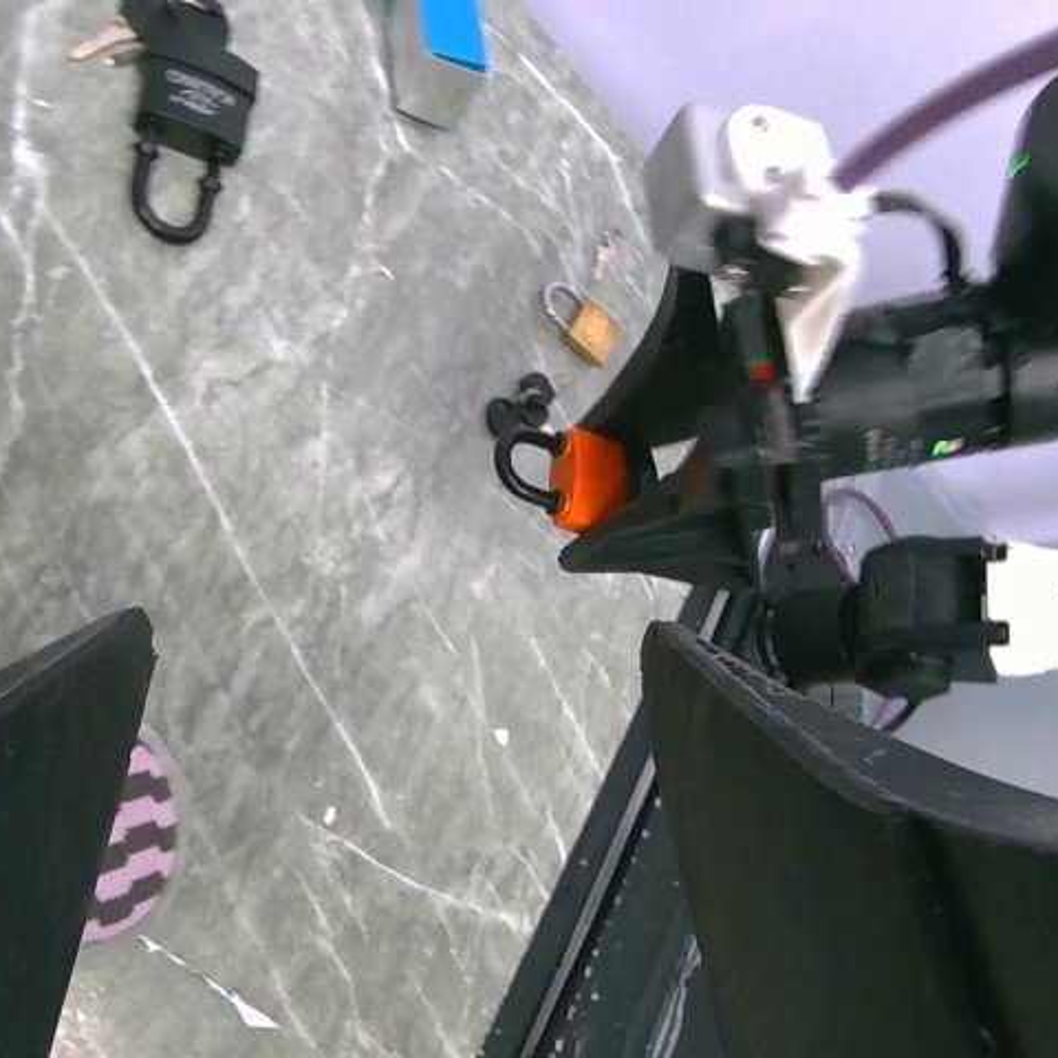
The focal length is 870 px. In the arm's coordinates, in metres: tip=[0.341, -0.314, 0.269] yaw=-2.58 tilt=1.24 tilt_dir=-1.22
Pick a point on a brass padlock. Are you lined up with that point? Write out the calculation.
Brass padlock: pixel (587, 329)
Going straight down, the gripper lands at: (99, 729)
Offset right in the picture ≈ 0.261 m
Offset up in the picture ≈ 0.261 m
Picture right, in the arm's axes = (cos(yaw), sin(yaw)) = (cos(-2.58), sin(-2.58)) = (-0.846, -0.533)
Picture up, in the arm's axes = (-sin(yaw), cos(yaw)) = (0.533, -0.846)
Move = offset right × picture right + offset up × picture up = 0.261 × (-0.846, -0.533) + 0.261 × (0.533, -0.846) = (-0.082, -0.360) m
Goal = tip + move = (0.341, -0.314) + (-0.082, -0.360) = (0.259, -0.674) m
Length of the move = √((-0.082)² + (-0.360)²) = 0.369 m
Lined up (within 0.02 m)? 0.369 ≥ 0.02, so no
